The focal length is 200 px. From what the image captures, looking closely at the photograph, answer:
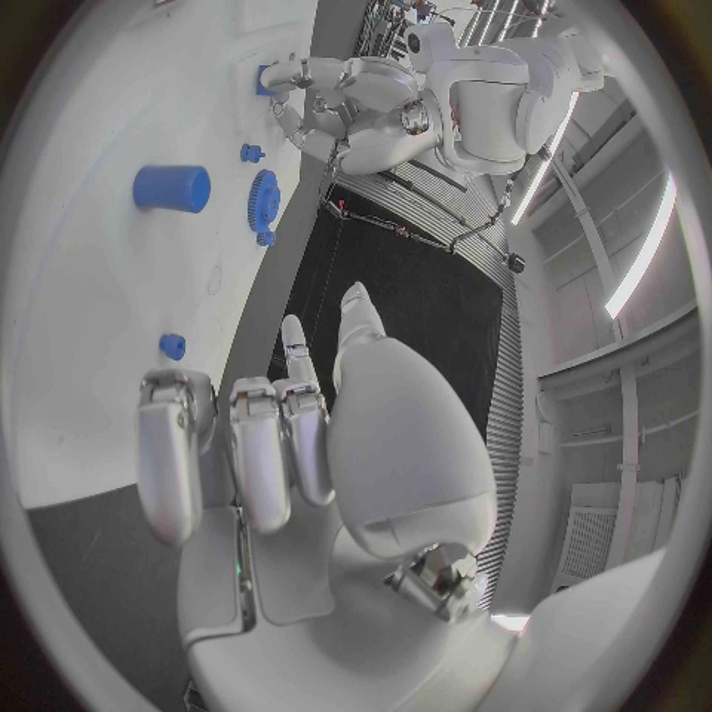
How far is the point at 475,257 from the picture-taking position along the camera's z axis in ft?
4.45

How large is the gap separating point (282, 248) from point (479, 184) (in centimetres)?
282.1

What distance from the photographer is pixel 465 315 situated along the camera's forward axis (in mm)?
1112

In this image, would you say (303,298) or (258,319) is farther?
(303,298)

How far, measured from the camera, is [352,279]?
0.94 metres

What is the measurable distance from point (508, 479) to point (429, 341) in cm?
123.3

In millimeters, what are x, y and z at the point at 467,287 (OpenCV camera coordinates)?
(754, -359, 1129)

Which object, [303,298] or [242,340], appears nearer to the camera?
[242,340]

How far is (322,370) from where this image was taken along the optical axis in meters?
0.88

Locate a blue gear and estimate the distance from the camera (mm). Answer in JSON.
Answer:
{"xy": [264, 198], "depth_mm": 183}

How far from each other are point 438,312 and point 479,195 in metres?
1.88

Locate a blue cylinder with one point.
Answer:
(171, 187)

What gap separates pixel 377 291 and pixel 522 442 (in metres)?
1.61

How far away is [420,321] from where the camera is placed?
1.03m

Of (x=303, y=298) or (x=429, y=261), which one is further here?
(x=429, y=261)

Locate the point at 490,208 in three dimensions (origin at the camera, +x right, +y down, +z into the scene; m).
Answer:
(1.695, -1.443, 1.826)

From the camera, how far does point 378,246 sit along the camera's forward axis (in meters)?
0.99

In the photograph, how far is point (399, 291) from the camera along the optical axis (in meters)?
1.01

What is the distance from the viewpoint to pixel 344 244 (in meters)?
0.95
